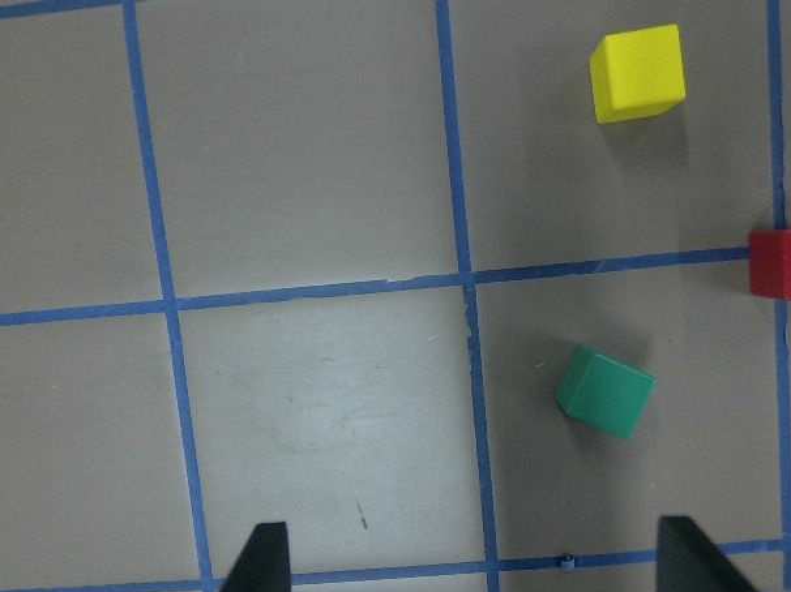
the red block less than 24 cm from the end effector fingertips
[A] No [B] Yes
[A] No
